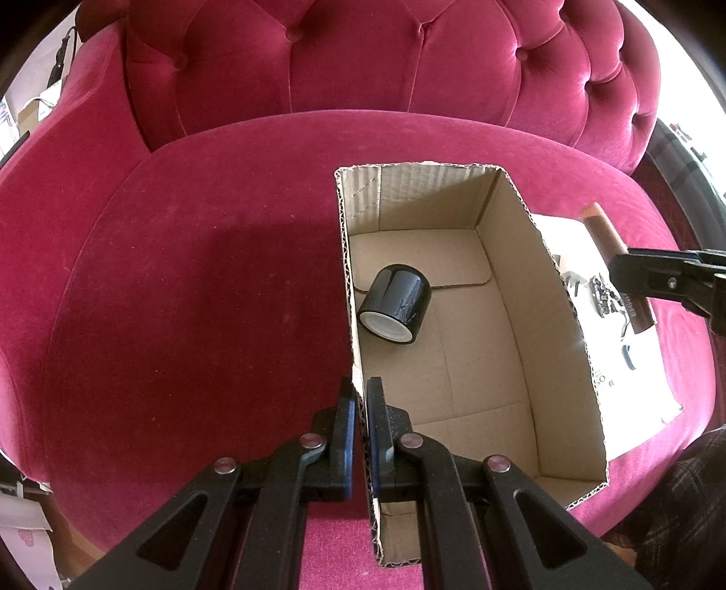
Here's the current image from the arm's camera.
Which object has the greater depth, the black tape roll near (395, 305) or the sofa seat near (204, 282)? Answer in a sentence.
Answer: Comparing the black tape roll near (395, 305) with the sofa seat near (204, 282), the object at greater depth is the sofa seat.
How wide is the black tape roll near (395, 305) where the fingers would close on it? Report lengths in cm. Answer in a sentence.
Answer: For the black tape roll near (395, 305), the width is 3.7 centimeters.
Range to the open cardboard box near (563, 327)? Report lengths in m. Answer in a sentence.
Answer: The open cardboard box near (563, 327) is at a depth of 0.125 meters.
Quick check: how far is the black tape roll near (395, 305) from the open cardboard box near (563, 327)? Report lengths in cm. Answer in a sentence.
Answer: A straight line from the black tape roll near (395, 305) to the open cardboard box near (563, 327) would be 9.8 centimeters long.
